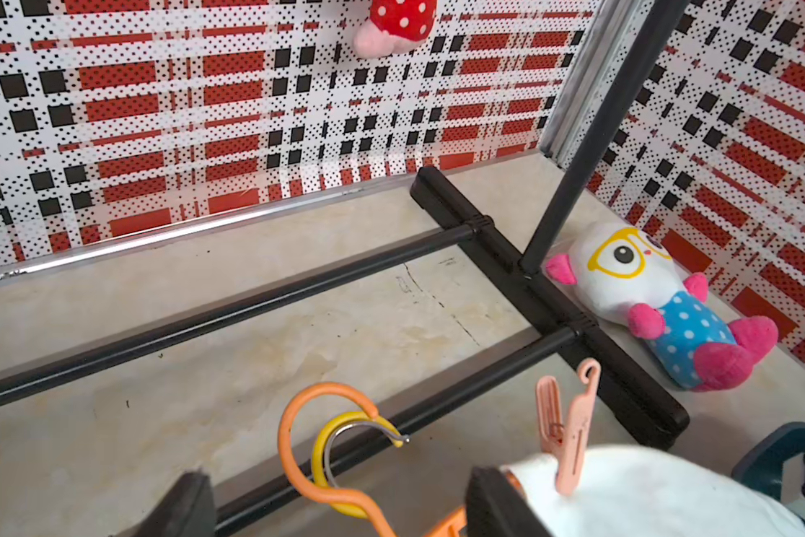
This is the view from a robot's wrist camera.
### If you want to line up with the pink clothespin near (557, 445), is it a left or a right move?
right

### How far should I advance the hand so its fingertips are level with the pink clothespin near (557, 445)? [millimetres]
approximately 120 millimetres

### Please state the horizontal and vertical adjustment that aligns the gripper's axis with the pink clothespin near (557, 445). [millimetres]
119 millimetres right, 131 millimetres down

